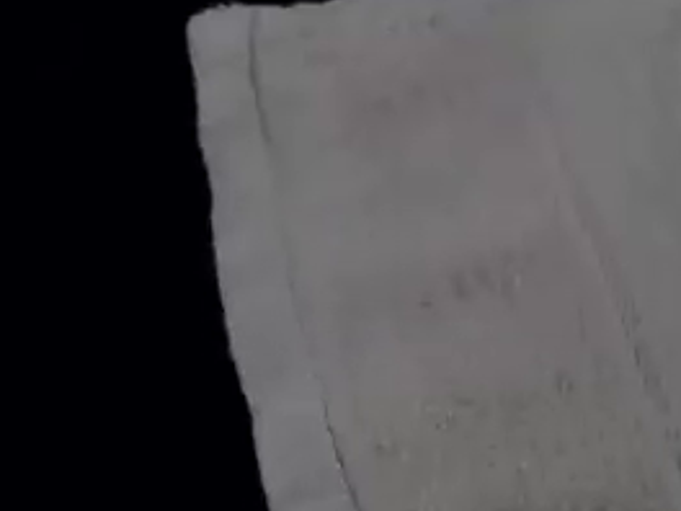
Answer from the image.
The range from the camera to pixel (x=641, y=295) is 10 inches.
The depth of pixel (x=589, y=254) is 10 inches.
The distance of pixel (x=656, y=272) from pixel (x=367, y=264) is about 2 inches.
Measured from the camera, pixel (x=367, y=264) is 10 inches away.
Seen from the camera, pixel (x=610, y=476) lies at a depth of 9 inches.
